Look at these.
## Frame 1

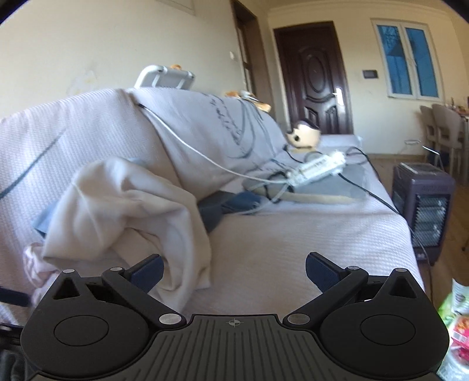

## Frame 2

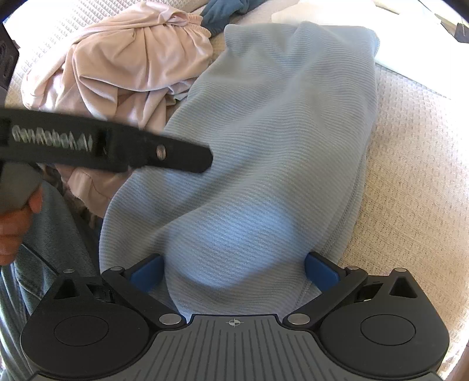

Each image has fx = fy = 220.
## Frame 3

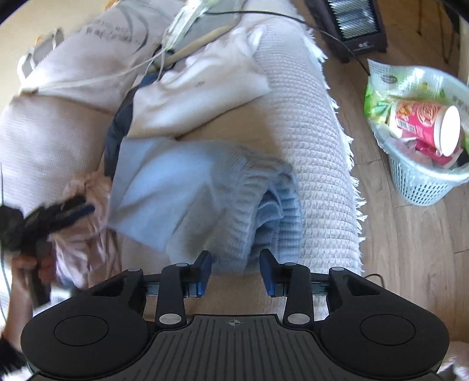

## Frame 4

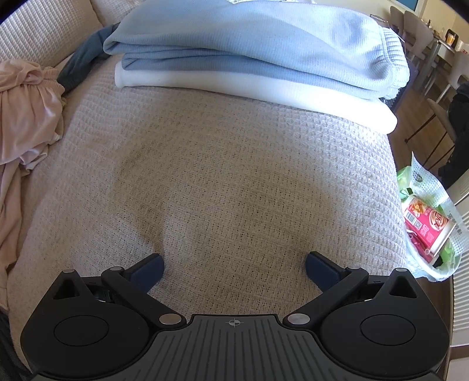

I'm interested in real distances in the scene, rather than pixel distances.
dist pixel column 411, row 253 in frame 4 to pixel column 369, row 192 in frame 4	23.2 cm
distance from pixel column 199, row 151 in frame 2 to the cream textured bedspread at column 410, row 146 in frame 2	19.2 cm
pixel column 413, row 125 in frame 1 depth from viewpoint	226.8 cm
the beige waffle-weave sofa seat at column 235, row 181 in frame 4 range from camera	17.0 cm
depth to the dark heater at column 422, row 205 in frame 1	62.1 cm
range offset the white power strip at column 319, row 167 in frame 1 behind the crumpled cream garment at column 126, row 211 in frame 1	31.8 cm
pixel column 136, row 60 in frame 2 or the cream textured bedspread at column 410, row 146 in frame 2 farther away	pixel column 136, row 60 in frame 2
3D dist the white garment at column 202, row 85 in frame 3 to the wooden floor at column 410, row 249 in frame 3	56.0 cm
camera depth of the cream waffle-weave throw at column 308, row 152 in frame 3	23.8 cm
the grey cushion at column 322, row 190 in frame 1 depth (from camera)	56.3 cm
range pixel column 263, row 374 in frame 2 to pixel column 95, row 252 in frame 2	21.9 cm
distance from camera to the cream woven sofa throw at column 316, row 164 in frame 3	23.5 cm
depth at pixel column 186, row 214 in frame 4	15.8 cm
